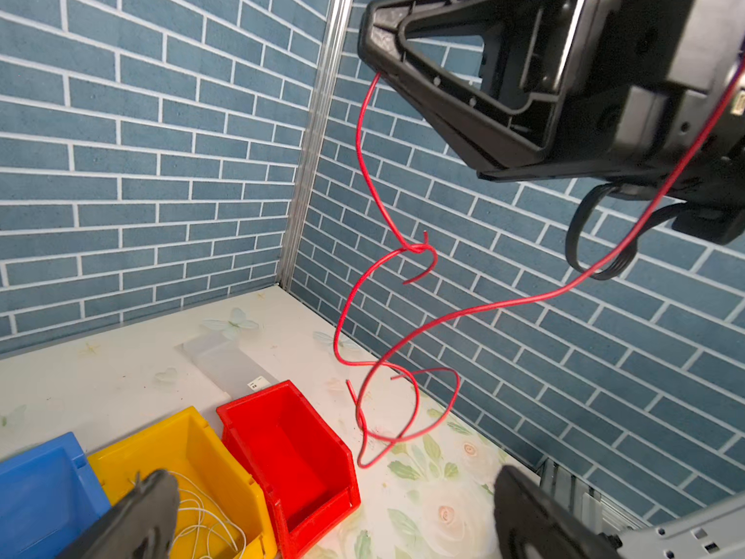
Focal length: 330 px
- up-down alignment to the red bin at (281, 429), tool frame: Down 32.1cm.
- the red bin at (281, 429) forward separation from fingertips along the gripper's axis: 29.4cm.
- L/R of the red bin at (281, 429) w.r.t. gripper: Left.
